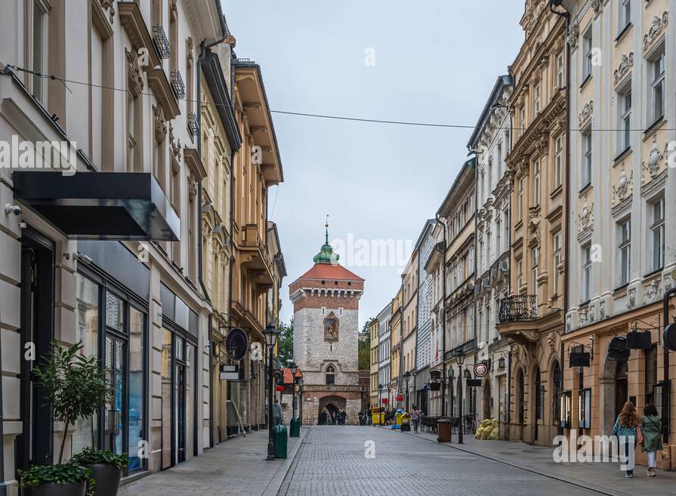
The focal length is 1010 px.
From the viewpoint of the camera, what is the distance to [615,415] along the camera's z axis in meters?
26.7

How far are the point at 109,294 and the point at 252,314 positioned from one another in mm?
32528

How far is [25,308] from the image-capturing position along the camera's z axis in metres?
11.3

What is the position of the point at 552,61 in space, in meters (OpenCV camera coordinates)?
(7.47, -6.49, 35.38)

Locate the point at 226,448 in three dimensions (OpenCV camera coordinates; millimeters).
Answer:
(-3355, 6047, 30545)

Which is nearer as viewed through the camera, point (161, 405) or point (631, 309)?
point (161, 405)

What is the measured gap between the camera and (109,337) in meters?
15.7

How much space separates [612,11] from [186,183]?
12419 millimetres

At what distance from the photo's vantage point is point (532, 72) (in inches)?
1502

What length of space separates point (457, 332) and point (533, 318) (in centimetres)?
2275

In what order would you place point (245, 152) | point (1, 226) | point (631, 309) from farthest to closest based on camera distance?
point (245, 152), point (631, 309), point (1, 226)

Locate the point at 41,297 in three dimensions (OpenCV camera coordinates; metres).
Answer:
(-3.48, 0.59, 12.02)

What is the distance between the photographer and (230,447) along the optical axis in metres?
31.0

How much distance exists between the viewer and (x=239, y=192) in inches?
1650

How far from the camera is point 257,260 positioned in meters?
44.7

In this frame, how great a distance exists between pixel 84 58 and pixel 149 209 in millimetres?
3543

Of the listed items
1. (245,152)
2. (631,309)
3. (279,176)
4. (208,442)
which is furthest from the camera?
(279,176)

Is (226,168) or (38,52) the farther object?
(226,168)

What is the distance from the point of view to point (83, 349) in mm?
13730

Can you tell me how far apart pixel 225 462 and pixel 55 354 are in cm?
1302

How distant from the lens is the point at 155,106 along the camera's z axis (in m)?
19.6

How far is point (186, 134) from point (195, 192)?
92.8 inches

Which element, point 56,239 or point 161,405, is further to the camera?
point 161,405
